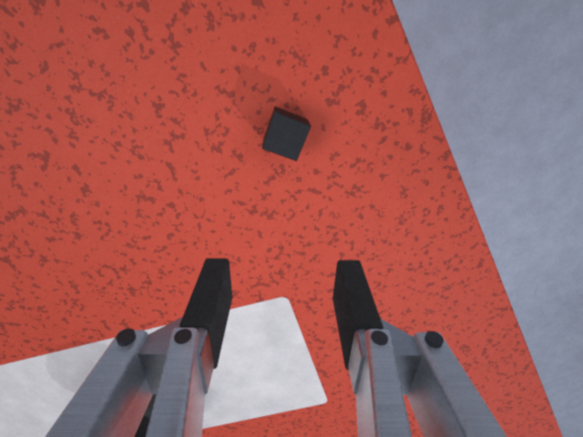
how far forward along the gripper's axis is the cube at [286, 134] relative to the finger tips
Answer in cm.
roughly 12.0cm
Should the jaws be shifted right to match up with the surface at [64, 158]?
no
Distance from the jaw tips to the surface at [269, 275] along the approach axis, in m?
roughly 0.146m
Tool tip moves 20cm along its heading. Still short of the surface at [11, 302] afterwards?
no
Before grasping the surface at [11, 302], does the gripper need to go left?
yes
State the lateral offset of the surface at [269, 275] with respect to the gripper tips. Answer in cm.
1.8cm left
